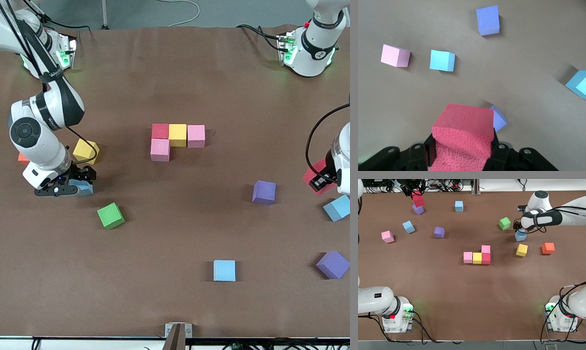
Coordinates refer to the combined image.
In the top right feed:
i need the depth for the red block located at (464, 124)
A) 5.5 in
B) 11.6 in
A
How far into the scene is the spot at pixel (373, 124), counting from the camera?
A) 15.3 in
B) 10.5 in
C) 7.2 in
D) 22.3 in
D
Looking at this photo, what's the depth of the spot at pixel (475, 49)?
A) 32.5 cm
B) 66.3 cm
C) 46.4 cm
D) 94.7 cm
C
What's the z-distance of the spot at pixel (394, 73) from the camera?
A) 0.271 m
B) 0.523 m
B
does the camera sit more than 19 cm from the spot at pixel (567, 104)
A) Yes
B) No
A
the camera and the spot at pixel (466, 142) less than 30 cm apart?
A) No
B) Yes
B
